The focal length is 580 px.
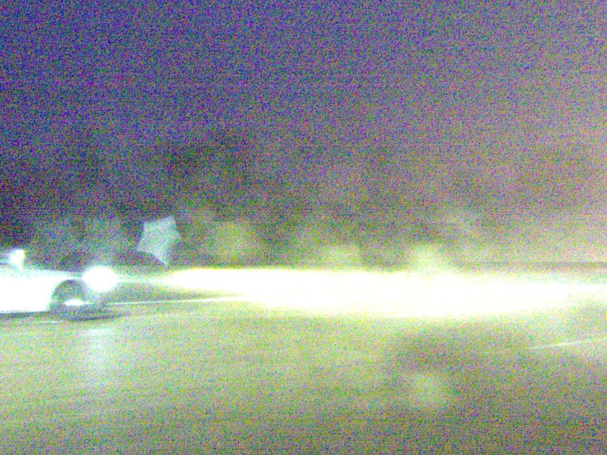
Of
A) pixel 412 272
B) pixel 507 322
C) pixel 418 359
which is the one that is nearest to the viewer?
pixel 418 359

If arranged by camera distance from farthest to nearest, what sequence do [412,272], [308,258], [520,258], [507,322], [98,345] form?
[520,258]
[308,258]
[412,272]
[507,322]
[98,345]

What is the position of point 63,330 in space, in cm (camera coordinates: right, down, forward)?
(-368, 151, 878)

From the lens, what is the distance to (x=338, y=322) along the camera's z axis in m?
10.2

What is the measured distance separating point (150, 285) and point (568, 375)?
33.6ft

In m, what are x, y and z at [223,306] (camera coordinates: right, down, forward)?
(-1.65, 1.57, 11.92)

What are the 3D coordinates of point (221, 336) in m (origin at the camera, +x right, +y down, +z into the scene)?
(-1.24, 1.56, 8.65)

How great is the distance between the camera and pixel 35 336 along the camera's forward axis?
8191 mm

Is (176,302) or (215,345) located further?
(176,302)

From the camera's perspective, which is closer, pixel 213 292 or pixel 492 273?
pixel 213 292

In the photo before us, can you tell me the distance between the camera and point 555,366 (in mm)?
7063

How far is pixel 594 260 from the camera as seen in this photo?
24.8 metres

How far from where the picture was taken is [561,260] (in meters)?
23.6

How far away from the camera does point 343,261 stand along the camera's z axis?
1753cm

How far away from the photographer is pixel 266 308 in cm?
1199

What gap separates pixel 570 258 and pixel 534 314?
13.4 metres

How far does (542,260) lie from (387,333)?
15.7 metres

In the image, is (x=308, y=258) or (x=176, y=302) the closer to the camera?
(x=176, y=302)

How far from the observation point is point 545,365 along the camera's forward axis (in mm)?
7093

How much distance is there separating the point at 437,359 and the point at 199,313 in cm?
513

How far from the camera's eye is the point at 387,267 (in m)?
18.6

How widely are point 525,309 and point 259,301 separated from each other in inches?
227

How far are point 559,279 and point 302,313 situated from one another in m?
15.0
